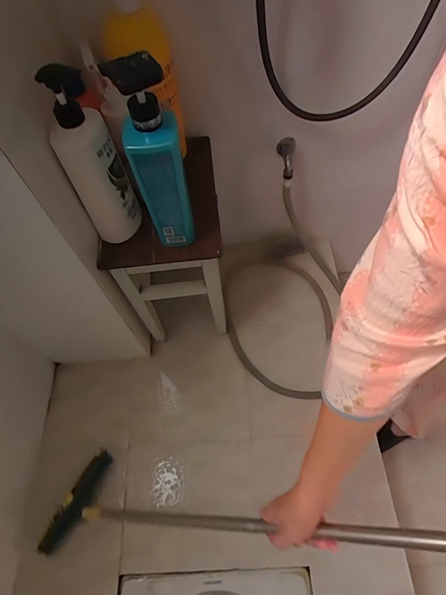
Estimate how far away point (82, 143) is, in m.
0.505
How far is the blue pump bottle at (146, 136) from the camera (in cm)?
49.4
